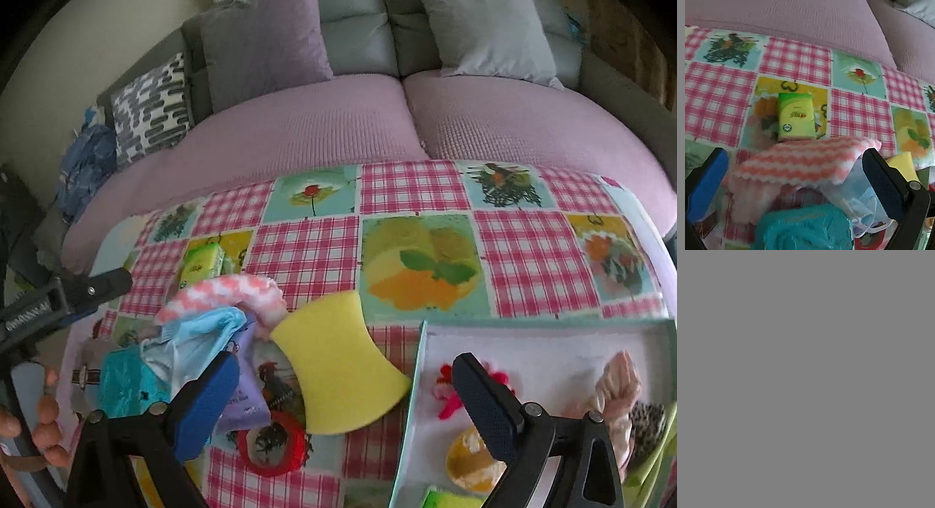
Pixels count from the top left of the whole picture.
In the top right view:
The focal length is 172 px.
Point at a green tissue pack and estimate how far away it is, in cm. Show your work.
Location: (795, 117)
Endpoints: (778, 117), (814, 114)
Size in pixels = sqrt((814 - 778)^2 + (117 - 114)^2) = 36 px
Physical size: about 4.8 cm
Distance = focal length * physical size / size in pixels = 172 * 4.8 / 36 = 22.9 cm
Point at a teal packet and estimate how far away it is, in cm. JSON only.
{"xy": [806, 240], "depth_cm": 9.9}
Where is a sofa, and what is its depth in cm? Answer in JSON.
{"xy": [767, 2], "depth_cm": 39.4}
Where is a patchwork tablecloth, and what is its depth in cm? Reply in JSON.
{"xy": [716, 88], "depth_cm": 24.3}
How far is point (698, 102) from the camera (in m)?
0.225
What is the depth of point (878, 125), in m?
0.267
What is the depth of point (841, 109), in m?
0.268
